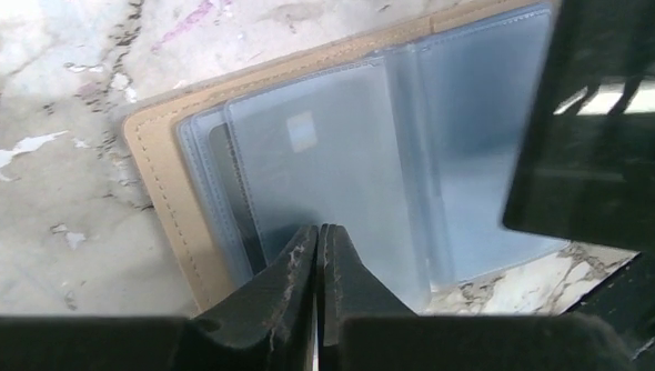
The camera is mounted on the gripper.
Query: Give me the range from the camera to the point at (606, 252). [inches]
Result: 9.7 inches
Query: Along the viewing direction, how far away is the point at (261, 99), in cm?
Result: 13.9 centimeters
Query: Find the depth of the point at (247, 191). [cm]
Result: 14.6 centimeters
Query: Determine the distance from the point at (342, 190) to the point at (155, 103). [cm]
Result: 6.4 centimeters
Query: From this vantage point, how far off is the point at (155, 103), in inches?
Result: 5.2 inches
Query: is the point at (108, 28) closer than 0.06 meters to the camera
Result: No
